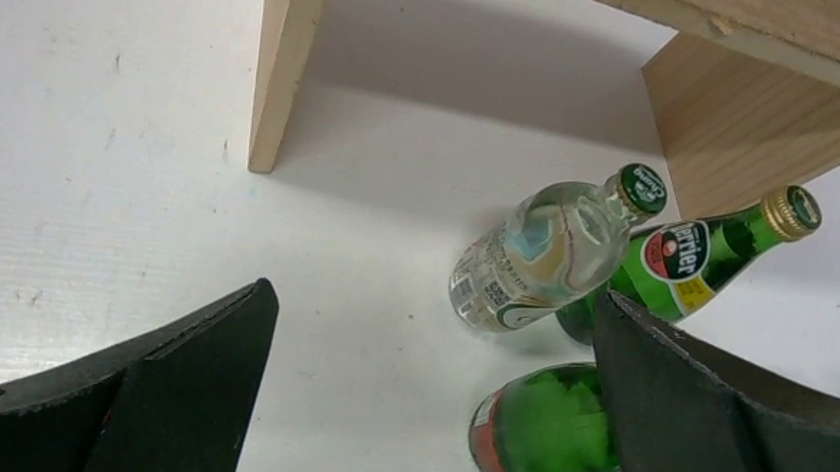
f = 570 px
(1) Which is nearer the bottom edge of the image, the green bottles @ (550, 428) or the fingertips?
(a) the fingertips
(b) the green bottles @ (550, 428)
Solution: (b) the green bottles @ (550, 428)
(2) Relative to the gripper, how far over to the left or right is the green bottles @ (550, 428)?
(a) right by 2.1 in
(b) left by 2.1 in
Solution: (a) right by 2.1 in
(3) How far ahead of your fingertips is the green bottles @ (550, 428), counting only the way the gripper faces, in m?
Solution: 0.022 m
